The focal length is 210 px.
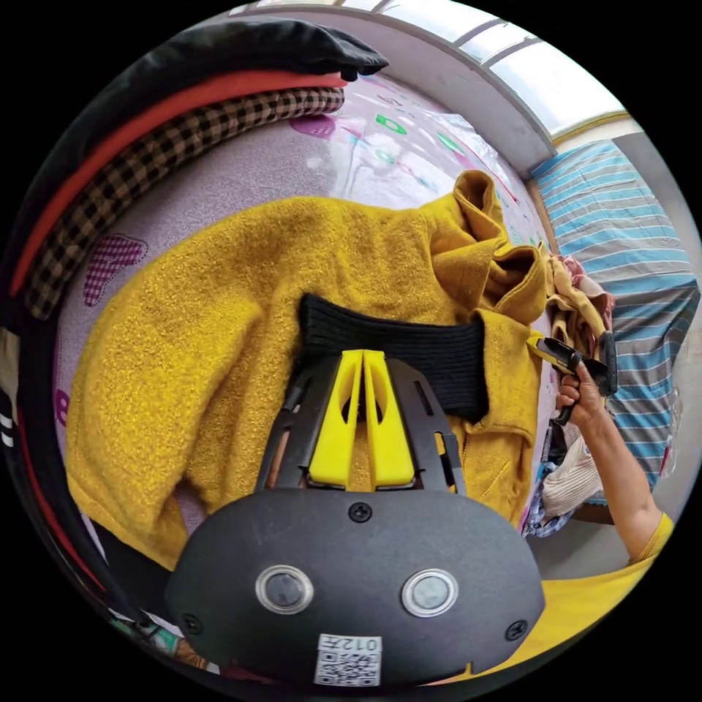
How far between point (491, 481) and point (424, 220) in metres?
0.43

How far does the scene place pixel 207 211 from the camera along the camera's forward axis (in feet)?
0.51

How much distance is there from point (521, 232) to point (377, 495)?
0.96m

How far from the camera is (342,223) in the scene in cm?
19.0

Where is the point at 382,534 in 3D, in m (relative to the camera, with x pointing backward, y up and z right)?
(-0.041, -0.047, 0.007)

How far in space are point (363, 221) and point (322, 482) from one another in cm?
24.1

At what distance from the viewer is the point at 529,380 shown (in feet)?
1.03

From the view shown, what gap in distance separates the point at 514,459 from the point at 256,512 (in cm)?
48.7

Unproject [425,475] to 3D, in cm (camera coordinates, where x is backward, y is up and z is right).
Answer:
(-6.1, -4.1, 2.4)

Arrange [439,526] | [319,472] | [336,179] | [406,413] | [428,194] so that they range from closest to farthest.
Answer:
[439,526], [319,472], [406,413], [336,179], [428,194]

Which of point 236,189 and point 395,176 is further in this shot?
point 395,176

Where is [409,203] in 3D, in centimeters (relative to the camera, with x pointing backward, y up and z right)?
(-28.7, 25.9, 9.4)

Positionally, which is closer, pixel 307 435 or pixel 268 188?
pixel 307 435

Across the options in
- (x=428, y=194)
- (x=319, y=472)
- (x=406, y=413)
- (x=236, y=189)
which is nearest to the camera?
(x=319, y=472)

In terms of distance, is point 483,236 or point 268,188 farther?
point 483,236

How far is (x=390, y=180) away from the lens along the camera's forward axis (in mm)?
279

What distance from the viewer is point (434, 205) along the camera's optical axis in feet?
0.80

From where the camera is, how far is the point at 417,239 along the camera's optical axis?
20.7cm

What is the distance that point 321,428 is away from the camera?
78mm

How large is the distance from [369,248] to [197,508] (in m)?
0.32

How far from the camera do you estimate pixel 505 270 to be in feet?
0.98

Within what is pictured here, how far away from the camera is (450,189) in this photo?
352mm

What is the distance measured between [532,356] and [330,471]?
1.451ft
